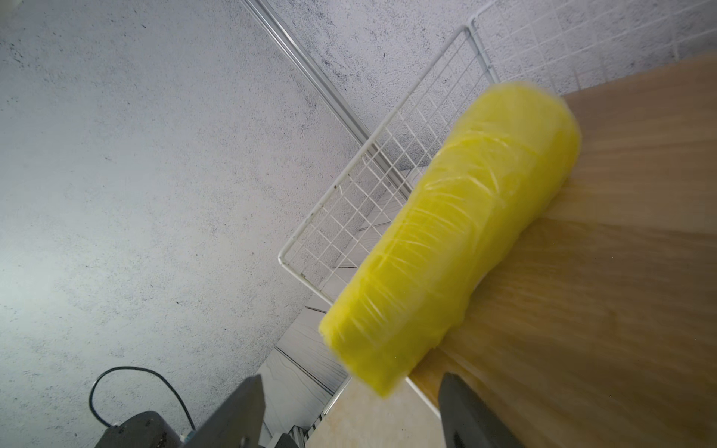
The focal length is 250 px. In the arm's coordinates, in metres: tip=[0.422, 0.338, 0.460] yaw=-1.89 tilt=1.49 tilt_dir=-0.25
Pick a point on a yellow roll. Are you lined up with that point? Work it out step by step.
Yellow roll: pixel (499, 168)
Spot straight below the gripper: (359, 384)
Gap right in the picture ≈ 0.083 m
Gap up in the picture ≈ 0.048 m
Picture right, in the arm's axes = (cos(yaw), sin(yaw)) = (cos(-1.89), sin(-1.89)) = (-0.314, -0.949)
Picture up, in the arm's axes = (-sin(yaw), cos(yaw)) = (0.949, -0.314)
Move = gap right × picture right + gap up × picture up = 0.083 × (-0.314, -0.949) + 0.048 × (0.949, -0.314) = (0.019, -0.094) m
Target = tip + move = (0.422, 0.338) + (0.019, -0.094) = (0.441, 0.244) m
Distance to move = √(0.019² + (-0.094)²) = 0.096 m
Lined up (within 0.02 m)? 0.096 ≥ 0.02, so no
